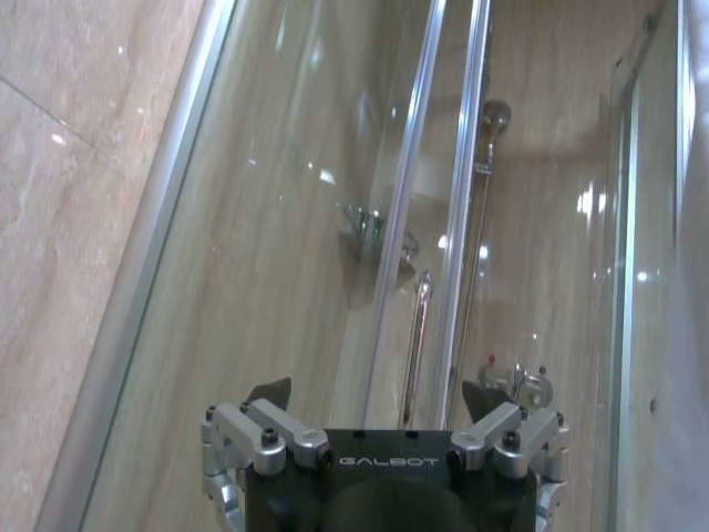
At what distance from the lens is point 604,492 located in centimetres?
87.8

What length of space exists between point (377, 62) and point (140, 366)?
1079 millimetres

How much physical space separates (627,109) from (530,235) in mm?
379

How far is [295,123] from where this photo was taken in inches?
33.55

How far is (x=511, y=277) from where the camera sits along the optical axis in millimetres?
1081

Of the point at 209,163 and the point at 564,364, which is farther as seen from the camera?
the point at 564,364

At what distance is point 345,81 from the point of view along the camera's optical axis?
1075 millimetres

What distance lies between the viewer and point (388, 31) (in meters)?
1.352

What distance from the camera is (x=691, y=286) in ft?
2.065

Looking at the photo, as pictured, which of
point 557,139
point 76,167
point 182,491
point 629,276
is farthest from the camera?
point 557,139

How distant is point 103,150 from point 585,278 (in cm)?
113.7

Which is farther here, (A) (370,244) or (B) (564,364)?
(A) (370,244)

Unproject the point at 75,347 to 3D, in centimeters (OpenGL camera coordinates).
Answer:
(-35.4, -7.1, -45.0)

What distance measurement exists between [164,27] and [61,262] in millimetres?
289

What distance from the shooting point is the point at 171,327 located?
559mm

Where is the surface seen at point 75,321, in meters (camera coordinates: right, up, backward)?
(-0.353, -0.047, -0.448)

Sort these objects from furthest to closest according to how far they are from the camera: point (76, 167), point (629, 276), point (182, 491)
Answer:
1. point (629, 276)
2. point (182, 491)
3. point (76, 167)

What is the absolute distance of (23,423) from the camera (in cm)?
40.7

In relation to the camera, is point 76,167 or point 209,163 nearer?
point 76,167

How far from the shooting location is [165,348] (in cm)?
55.3

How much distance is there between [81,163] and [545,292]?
1.080 m

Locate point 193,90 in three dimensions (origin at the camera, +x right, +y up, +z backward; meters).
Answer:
(-0.260, 0.214, -0.565)

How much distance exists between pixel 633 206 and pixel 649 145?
13.1 centimetres
